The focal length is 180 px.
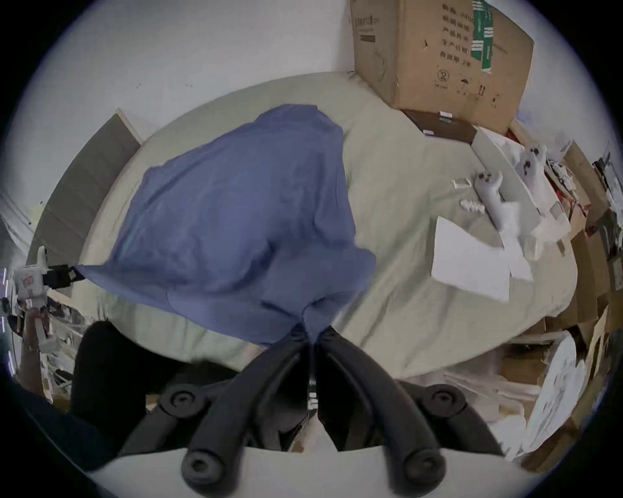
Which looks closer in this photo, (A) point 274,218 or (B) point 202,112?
(A) point 274,218

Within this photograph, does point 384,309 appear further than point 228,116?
No

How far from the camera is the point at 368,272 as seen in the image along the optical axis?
0.218 meters

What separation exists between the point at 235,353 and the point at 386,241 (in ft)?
0.817

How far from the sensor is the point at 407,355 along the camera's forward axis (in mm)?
170

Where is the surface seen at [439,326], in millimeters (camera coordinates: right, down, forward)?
(156, 94, 176)

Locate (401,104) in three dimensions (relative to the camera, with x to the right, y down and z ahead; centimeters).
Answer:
(26.3, -42.5, 38.7)

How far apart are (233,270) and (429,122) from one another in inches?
23.07

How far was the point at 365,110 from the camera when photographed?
39.9cm

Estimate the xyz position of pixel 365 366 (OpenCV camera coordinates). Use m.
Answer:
(0.021, 0.046, 0.061)

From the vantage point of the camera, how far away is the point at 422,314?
187 millimetres

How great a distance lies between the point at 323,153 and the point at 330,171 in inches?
2.26

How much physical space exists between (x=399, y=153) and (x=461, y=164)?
151 mm

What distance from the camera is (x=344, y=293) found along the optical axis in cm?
21.2

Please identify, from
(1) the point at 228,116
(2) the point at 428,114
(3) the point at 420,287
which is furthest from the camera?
(1) the point at 228,116

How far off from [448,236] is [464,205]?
9.8 centimetres

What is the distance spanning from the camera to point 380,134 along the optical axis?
0.338 metres

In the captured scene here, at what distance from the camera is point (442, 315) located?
18.1 cm

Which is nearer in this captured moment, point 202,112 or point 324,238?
point 324,238

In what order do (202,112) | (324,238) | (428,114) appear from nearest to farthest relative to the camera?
(324,238), (428,114), (202,112)

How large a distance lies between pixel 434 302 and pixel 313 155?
0.313 m

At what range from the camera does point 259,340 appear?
0.203m

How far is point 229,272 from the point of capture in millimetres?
248
